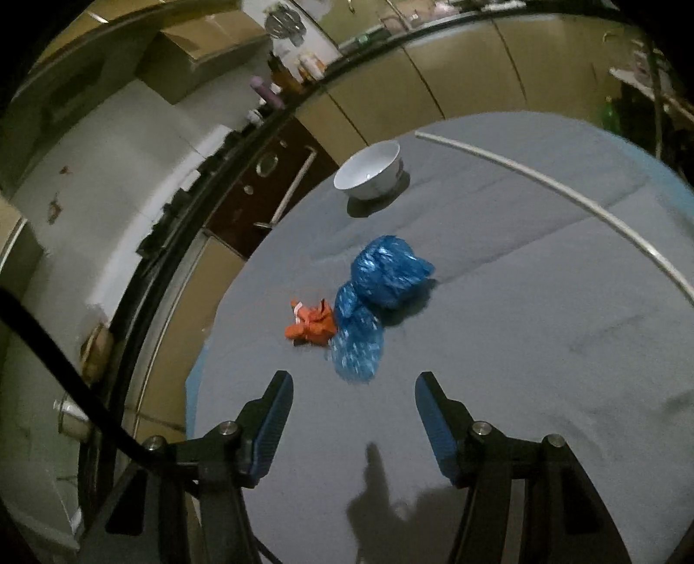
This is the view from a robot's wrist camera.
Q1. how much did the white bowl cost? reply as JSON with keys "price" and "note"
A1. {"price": null, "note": "can't tell the price from a photo"}

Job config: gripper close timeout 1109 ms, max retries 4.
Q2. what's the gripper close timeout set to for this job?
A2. The gripper close timeout is set to 1109 ms.

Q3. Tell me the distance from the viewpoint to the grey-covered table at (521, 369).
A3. Its depth is about 6.9 inches.

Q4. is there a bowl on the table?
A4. Yes, there's a bowl on the table.

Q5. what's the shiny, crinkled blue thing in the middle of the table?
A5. a crumpled plastic bag

